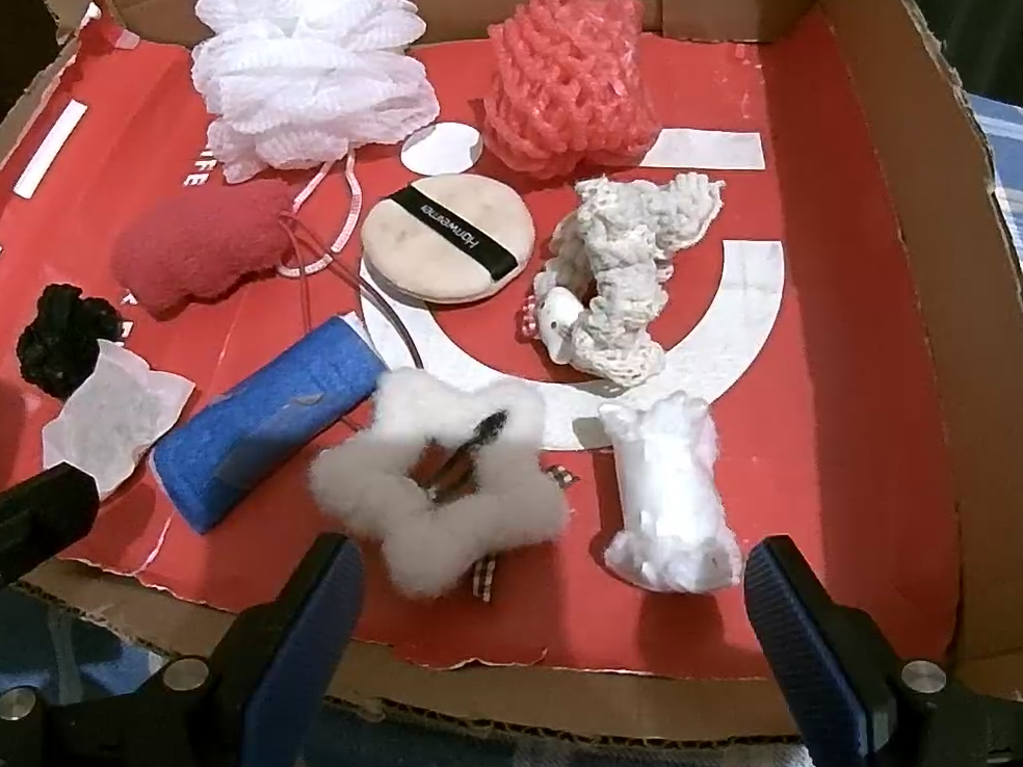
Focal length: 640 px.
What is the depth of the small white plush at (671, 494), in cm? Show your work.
Real size ~ 4.4 cm
Edge pixels: (669, 395), (673, 592)
Apparent size = sqrt((673 - 669)**2 + (592 - 395)**2) = 197 px
Depth = focal length * real size / apparent size = 640 * 4.4 / 197 = 14.3 cm
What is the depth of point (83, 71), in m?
0.23
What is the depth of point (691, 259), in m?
0.20
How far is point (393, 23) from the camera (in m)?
0.21
